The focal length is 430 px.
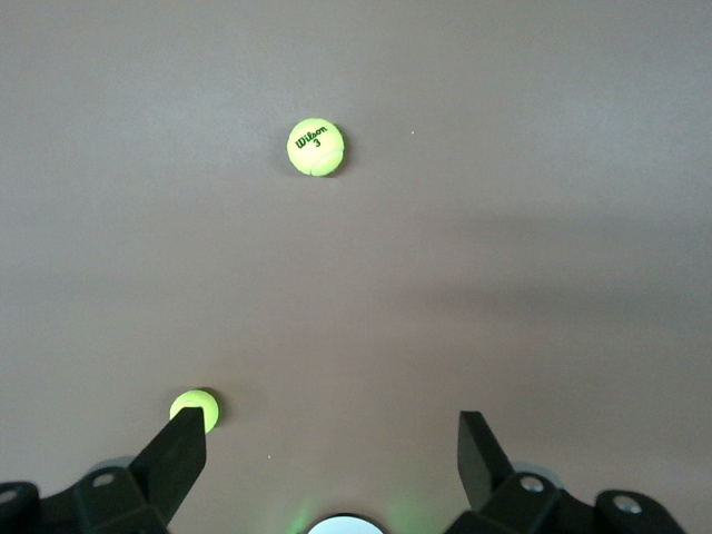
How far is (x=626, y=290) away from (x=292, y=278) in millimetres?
463

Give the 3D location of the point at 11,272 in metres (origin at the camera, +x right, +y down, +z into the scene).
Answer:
(-0.514, 0.000, 0.631)

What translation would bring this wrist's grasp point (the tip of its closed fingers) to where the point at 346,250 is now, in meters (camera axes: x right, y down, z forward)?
(-0.008, -0.091, 0.432)

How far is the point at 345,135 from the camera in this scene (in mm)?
560

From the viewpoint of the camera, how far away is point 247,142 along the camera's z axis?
569 millimetres

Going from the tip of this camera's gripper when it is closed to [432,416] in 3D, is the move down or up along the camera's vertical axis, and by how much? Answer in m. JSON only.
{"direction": "down", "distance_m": 0.156}

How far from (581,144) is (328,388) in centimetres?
48.3

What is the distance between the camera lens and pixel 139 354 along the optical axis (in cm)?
65.2

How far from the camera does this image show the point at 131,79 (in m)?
0.558

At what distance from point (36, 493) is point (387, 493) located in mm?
661

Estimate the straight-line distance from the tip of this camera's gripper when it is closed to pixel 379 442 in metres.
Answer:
0.541

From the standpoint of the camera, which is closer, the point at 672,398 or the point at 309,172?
the point at 309,172

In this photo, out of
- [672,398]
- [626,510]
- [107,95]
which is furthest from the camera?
[672,398]

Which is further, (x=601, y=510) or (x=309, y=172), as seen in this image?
(x=309, y=172)

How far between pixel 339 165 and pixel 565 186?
0.296 m

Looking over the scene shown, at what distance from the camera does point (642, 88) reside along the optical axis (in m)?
0.527

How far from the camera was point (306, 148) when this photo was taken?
51.0 cm

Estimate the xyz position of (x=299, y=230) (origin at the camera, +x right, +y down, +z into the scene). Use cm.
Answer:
(-8.2, -5.6, 59.3)

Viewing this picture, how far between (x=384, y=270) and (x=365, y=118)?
20.3 centimetres

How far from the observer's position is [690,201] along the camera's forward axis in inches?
21.87

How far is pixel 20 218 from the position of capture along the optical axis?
2.004 feet

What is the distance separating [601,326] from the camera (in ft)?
1.971

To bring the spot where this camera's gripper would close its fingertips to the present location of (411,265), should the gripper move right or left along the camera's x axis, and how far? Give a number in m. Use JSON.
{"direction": "right", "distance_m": 0.081}

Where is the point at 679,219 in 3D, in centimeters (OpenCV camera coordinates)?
(42.0, -6.8, 56.2)

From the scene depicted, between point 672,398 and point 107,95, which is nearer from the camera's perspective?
point 107,95

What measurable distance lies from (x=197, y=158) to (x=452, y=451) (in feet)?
1.857

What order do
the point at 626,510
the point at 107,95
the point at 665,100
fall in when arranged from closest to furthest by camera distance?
1. the point at 626,510
2. the point at 665,100
3. the point at 107,95
